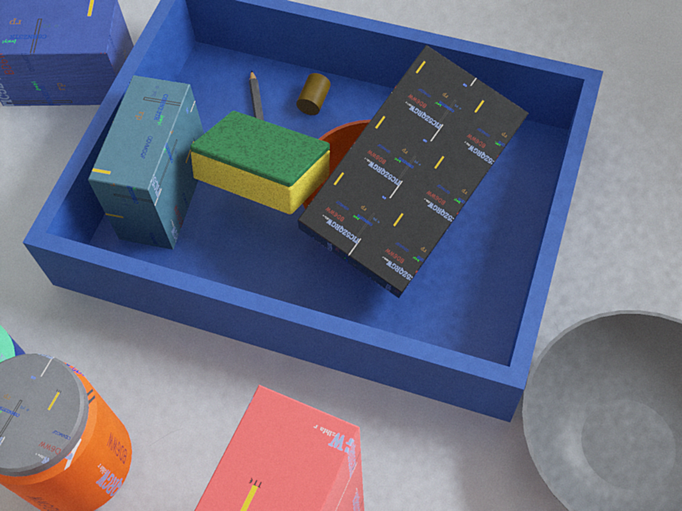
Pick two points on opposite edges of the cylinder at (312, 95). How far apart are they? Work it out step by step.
Physical size ~ 3.8 cm
Endpoints: (305, 112), (322, 75)
Size in the image = sqrt((322 - 305)**2 + (112 - 75)**2) = 41 px
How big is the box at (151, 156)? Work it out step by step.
Physical size ~ 14.5 cm
Endpoints: (121, 239), (178, 82)
Size in the image = sqrt((178 - 121)**2 + (239 - 82)**2) = 167 px
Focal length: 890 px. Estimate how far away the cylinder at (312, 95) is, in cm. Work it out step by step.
Depth = focal length * physical size / size in the image = 890 * 3.8 / 41 = 82.5 cm
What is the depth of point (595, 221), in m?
0.78
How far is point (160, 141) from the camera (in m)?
0.71
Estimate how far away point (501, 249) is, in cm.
76.3
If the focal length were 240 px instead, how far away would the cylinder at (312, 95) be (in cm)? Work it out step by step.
Depth = focal length * physical size / size in the image = 240 * 3.8 / 41 = 22.2 cm
